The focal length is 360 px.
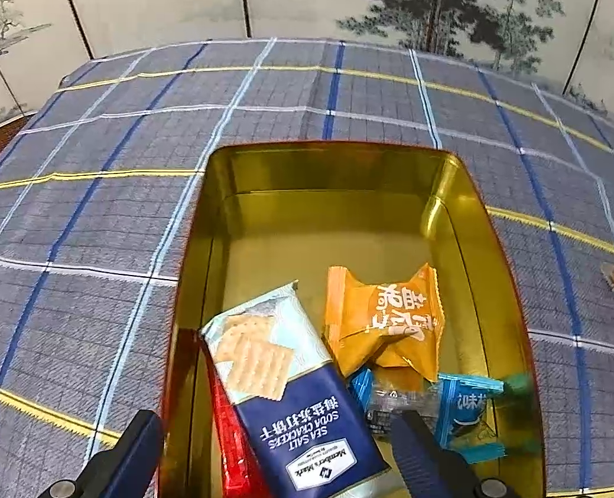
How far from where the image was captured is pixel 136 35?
34.89 inches

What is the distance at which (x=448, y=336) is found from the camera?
0.21 meters

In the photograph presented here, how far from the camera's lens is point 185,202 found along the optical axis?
0.28 m

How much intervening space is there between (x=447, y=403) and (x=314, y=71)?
40.5cm

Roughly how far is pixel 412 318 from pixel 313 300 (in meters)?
0.07

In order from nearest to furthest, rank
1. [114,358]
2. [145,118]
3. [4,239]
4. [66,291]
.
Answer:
[114,358] → [66,291] → [4,239] → [145,118]

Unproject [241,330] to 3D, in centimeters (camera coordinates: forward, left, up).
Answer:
(17.8, 3.3, -4.1)

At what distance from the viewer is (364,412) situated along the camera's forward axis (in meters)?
0.17

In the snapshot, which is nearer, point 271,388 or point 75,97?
point 271,388

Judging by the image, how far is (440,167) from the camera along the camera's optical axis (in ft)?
0.82

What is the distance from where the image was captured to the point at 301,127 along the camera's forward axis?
1.118ft

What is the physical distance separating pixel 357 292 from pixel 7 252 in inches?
12.35

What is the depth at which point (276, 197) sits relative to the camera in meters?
0.28

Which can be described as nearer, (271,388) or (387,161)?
(271,388)

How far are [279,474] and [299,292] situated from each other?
117 millimetres

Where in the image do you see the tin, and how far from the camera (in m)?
(474,226), 0.223 m

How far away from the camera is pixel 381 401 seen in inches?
6.70

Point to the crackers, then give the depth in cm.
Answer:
[291, 403], 15.8 cm

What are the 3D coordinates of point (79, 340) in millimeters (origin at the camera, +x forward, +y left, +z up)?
(206, 154, -57)
